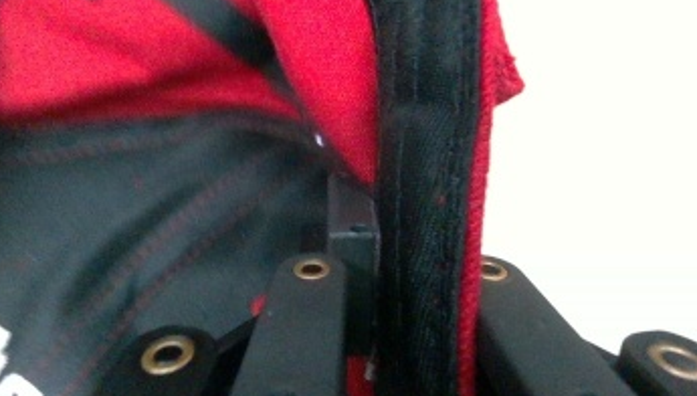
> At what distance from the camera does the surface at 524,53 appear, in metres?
0.206 m
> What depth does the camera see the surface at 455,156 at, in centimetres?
6.7 cm
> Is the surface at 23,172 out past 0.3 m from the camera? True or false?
false
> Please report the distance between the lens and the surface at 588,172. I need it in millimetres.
182 mm
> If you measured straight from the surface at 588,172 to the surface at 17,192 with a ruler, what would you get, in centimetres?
19.8 cm
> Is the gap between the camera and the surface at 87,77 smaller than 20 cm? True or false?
true
